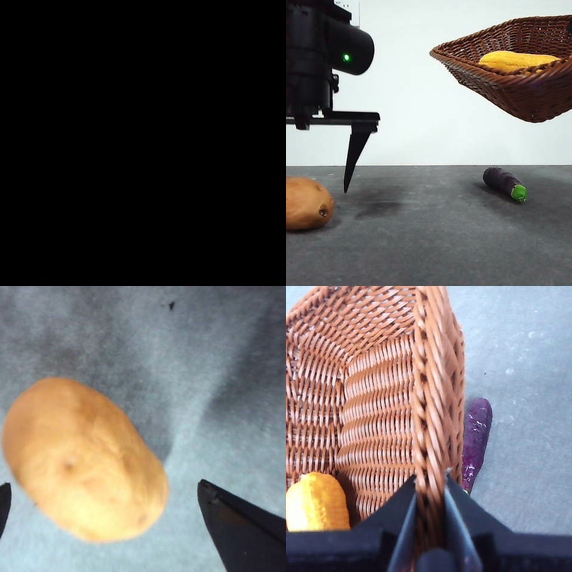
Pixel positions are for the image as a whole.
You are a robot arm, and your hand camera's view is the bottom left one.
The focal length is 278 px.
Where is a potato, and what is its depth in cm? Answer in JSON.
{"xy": [83, 460], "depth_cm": 11.3}
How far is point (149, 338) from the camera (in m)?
0.15
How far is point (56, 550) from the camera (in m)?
0.20
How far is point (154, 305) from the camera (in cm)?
14.5
